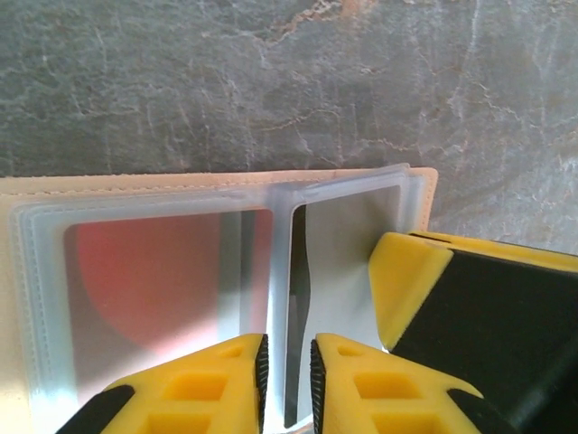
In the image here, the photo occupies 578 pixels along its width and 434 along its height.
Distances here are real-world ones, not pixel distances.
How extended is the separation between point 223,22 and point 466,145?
0.404 feet

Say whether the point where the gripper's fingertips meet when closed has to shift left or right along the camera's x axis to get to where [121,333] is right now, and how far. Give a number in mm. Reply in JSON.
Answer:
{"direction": "left", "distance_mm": 43}

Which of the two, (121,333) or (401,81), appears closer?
(121,333)

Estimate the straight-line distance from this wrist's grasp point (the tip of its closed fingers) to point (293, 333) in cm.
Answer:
2.9

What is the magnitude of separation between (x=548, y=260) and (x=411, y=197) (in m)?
0.053

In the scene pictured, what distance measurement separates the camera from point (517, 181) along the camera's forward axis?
19.8cm

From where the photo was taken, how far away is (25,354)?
84mm

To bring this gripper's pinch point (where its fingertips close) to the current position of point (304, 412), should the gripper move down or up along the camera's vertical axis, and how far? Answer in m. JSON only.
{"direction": "down", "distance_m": 0.041}

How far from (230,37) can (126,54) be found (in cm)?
2.6

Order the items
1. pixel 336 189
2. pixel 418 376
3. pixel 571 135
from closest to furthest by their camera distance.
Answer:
1. pixel 418 376
2. pixel 336 189
3. pixel 571 135

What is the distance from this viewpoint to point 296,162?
11.3 centimetres

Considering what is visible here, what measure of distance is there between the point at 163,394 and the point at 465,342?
0.073 m

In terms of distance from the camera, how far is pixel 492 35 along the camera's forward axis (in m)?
0.148

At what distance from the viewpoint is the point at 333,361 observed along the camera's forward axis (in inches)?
2.88

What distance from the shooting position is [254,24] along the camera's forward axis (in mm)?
93

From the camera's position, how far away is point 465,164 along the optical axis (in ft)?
0.541

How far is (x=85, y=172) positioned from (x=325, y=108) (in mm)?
71

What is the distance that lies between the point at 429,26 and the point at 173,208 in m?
0.111

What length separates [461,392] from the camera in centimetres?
6.1

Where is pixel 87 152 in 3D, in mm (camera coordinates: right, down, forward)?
(-45, -15, 81)

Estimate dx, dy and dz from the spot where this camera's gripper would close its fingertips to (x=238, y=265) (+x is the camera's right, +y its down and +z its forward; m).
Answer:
(-0.014, -0.021, 0.009)

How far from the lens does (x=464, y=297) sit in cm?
9.2

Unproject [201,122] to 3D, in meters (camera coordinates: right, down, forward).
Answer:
(-0.022, -0.025, 0.093)

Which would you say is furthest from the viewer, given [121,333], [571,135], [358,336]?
[571,135]

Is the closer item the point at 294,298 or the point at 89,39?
the point at 89,39

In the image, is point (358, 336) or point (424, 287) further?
point (358, 336)

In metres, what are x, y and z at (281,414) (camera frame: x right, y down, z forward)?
(-0.001, 0.072, 0.130)
